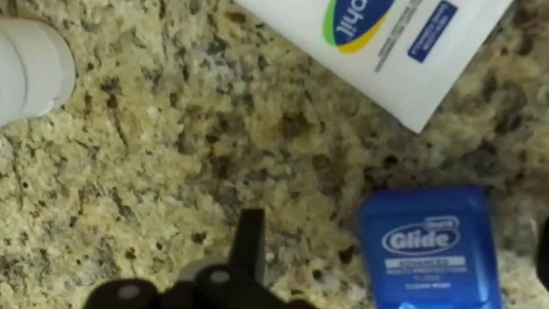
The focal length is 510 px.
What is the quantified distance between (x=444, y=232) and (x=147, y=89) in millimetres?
124

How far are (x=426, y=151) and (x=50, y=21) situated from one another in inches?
6.13

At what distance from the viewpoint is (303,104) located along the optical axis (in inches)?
7.04

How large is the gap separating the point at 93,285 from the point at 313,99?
0.14m

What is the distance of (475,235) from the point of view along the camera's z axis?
145 millimetres

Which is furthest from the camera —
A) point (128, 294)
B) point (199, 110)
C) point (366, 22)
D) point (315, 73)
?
point (199, 110)

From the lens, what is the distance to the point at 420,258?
6.03 inches

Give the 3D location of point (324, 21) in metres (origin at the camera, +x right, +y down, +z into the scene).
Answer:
(0.015, -0.040, 0.155)

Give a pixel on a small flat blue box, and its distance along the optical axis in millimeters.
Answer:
(432, 266), 152 millimeters

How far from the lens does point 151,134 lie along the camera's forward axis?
0.21 metres

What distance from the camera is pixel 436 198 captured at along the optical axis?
0.493 ft

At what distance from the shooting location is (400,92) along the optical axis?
15.8cm

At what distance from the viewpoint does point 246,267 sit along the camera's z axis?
0.409 ft

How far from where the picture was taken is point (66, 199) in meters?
0.23

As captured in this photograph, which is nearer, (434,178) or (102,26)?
(434,178)

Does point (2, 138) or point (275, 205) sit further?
point (2, 138)

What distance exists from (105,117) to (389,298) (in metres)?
0.13

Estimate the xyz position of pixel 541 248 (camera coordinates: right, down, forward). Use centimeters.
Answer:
(8.4, 3.0, 15.3)
